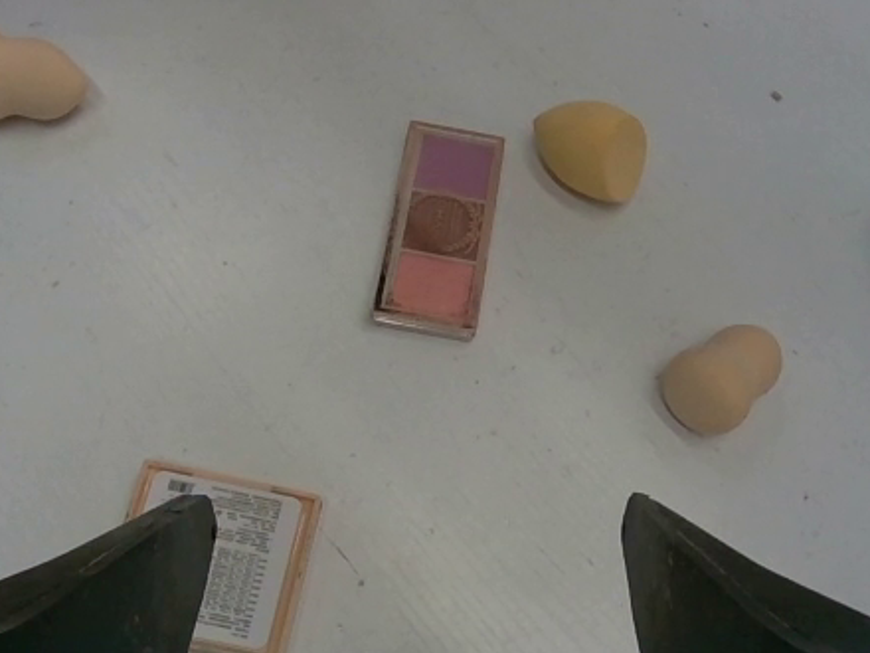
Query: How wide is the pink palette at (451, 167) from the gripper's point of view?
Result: 4.5 cm.
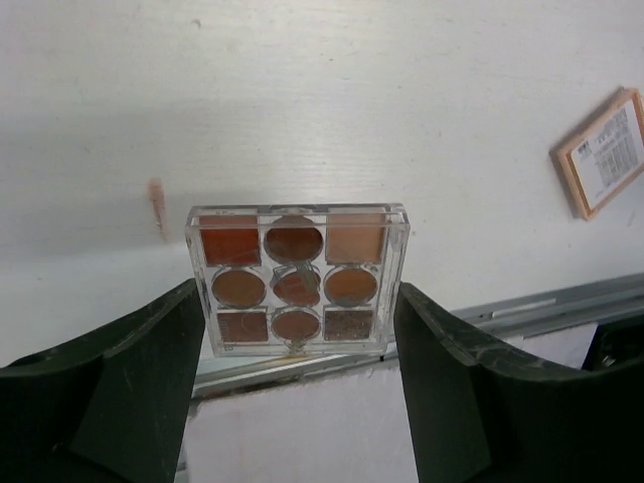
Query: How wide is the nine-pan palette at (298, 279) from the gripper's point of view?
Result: 7.0 cm.
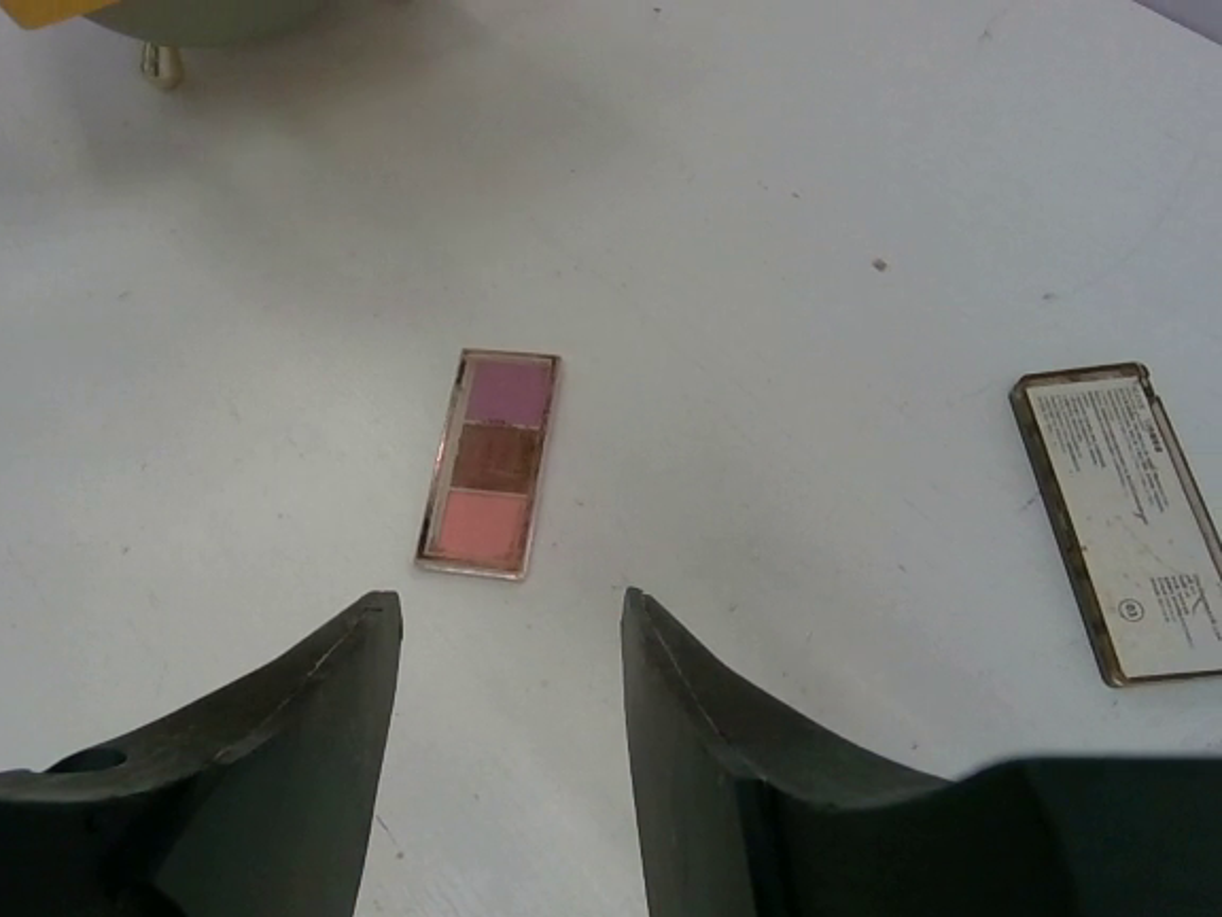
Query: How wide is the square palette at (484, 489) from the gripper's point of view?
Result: 4.5 cm.
